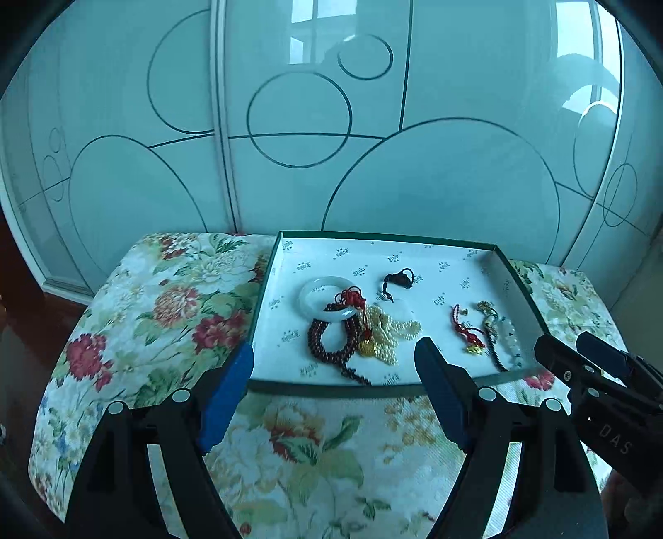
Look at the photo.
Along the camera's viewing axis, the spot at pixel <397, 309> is 28.5 centimetres out.
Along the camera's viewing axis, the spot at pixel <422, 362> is 10.5 centimetres out.
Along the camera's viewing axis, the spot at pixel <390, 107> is 28.2 centimetres out.
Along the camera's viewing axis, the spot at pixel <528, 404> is 18.9 centimetres out.
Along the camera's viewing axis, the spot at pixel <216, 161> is 34.4 centimetres out.
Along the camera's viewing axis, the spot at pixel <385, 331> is 24.6 centimetres out.
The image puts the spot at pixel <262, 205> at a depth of 39.9 centimetres.
